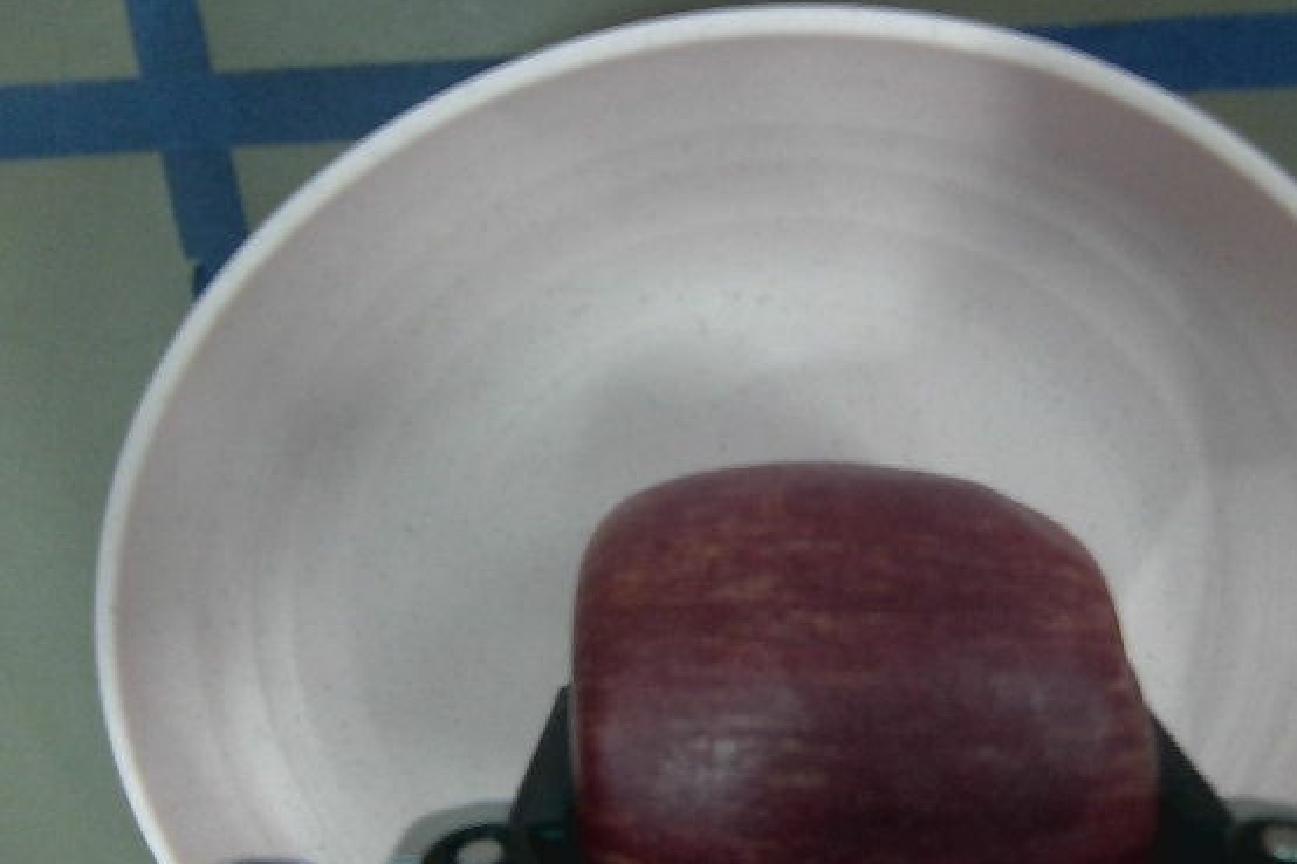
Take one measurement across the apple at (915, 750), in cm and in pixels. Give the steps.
Actual span ≈ 6.3 cm
Endpoints: (574, 750), (1153, 750)
Span in the image = 1153 − 574 = 579 px
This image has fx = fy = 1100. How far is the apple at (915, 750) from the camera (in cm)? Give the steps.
Distance from the camera = focal length × actual span ÷ span in the image = 1100 × 6.3 ÷ 579 = 12.0 cm
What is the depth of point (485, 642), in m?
0.179
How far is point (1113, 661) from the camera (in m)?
0.124
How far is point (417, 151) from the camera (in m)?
0.128
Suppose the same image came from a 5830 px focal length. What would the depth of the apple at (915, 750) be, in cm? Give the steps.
Distance from the camera = focal length × actual span ÷ span in the image = 5830 × 6.3 ÷ 579 = 63.4 cm
